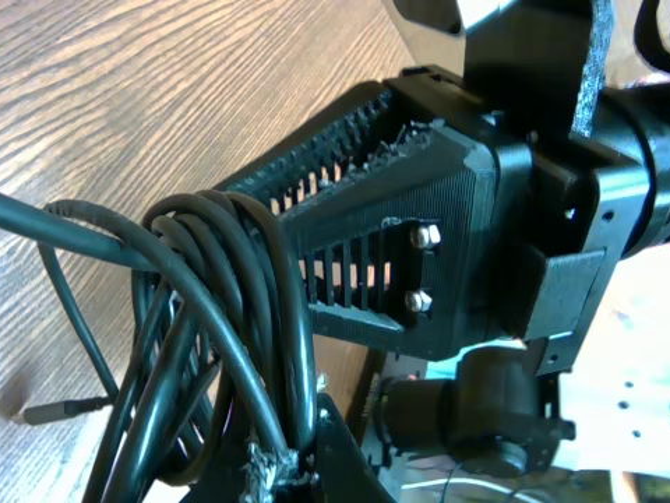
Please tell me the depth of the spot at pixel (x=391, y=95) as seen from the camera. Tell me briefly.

The spot at pixel (x=391, y=95) is at a depth of 5.7 inches.

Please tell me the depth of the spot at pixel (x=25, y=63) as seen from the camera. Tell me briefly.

The spot at pixel (x=25, y=63) is at a depth of 10.1 inches.

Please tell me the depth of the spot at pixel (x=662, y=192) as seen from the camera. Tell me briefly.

The spot at pixel (x=662, y=192) is at a depth of 5.4 inches.

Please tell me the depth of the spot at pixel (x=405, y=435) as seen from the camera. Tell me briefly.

The spot at pixel (x=405, y=435) is at a depth of 14.6 inches.

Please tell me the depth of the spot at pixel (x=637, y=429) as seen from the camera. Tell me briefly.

The spot at pixel (x=637, y=429) is at a depth of 11.9 inches.

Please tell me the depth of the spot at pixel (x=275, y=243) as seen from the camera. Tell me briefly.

The spot at pixel (x=275, y=243) is at a depth of 3.6 inches.

